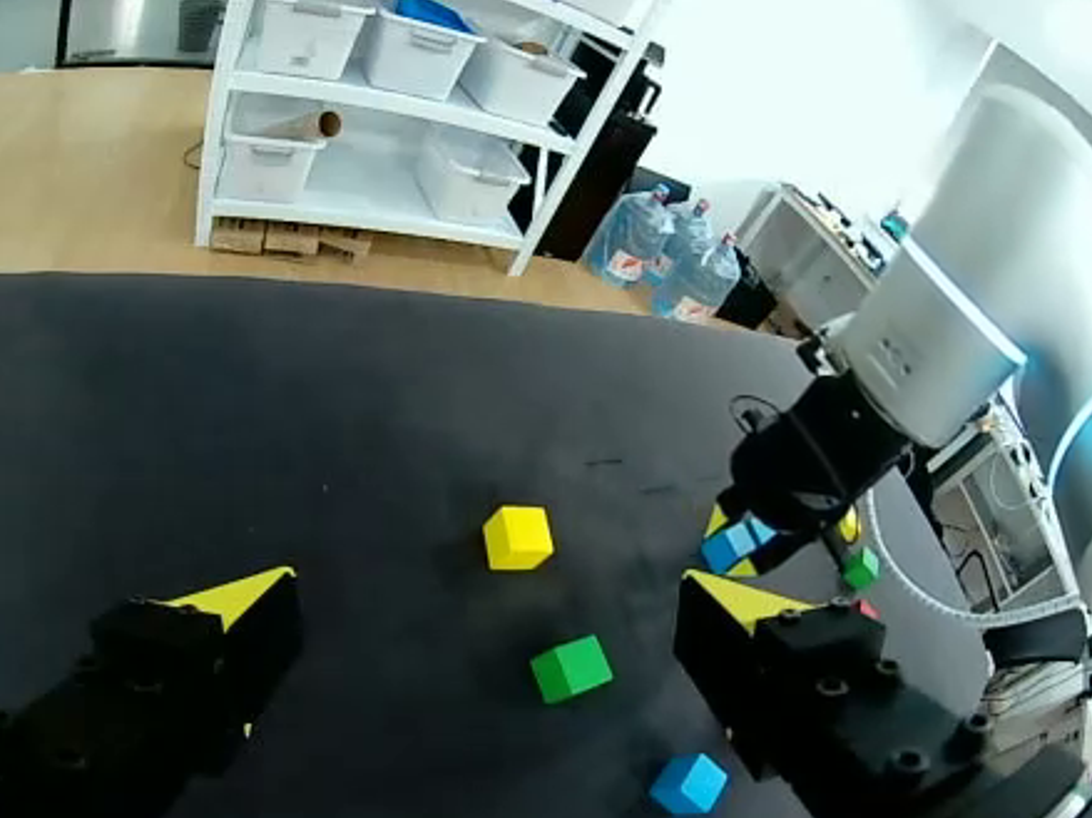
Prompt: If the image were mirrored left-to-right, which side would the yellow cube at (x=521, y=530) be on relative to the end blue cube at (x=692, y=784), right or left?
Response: right

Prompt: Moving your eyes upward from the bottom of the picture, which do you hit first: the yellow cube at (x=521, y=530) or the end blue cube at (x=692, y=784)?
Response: the end blue cube

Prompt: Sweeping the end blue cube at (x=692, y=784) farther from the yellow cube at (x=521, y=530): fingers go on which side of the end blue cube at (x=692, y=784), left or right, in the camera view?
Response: left

